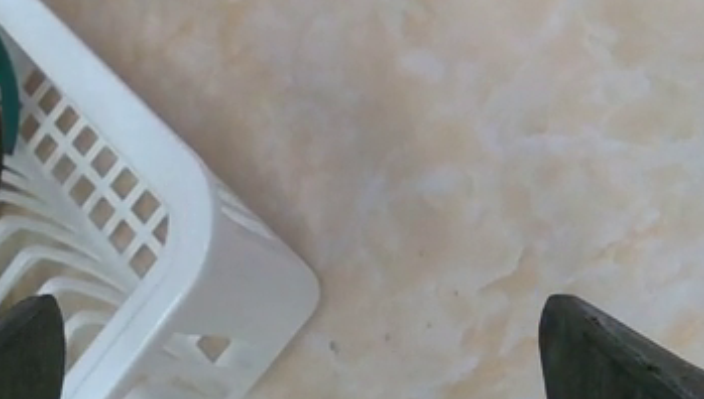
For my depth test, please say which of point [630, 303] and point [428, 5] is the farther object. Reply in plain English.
My answer is point [428, 5].

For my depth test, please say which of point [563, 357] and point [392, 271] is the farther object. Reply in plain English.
My answer is point [392, 271].

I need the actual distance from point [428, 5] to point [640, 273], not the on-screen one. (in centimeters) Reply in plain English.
My estimate is 15.7cm.

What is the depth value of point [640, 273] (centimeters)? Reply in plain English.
About 34.2cm.

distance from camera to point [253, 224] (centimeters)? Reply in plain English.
I'd estimate 37.6cm.

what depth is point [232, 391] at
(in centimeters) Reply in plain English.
About 36.9cm.

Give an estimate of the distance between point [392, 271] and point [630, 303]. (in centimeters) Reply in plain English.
It's about 10.1cm.

